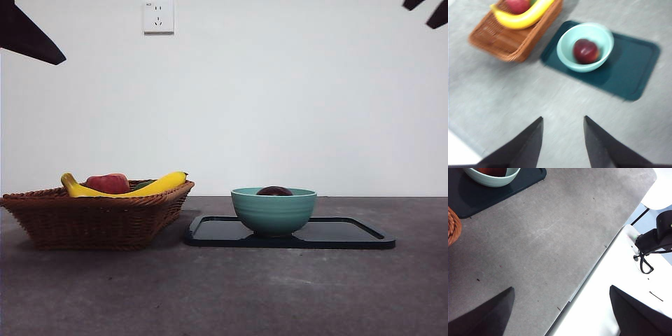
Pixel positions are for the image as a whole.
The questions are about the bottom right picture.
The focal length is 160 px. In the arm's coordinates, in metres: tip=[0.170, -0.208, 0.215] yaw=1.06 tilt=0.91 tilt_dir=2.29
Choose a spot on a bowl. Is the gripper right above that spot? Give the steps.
Bowl: pixel (493, 178)
Going straight down, the gripper lands at: (520, 315)
Offset right in the picture: about -0.090 m
Offset up in the picture: about 0.227 m
Picture right, in the arm's axes = (cos(yaw), sin(yaw)) = (cos(1.06), sin(1.06)) = (0.489, 0.872)
Picture up, in the arm's axes = (-sin(yaw), cos(yaw)) = (-0.872, 0.489)
Move = offset right * picture right + offset up * picture up = -0.090 * (0.489, 0.872) + 0.227 * (-0.872, 0.489) = (-0.242, 0.033) m
New position = tip + move = (0.170, -0.208) + (-0.242, 0.033) = (-0.072, -0.175) m
Distance to move = sqrt((-0.242)^2 + 0.033^2) = 0.244 m
Lined up (within 0.02 m)? 0.244 >= 0.02, so no
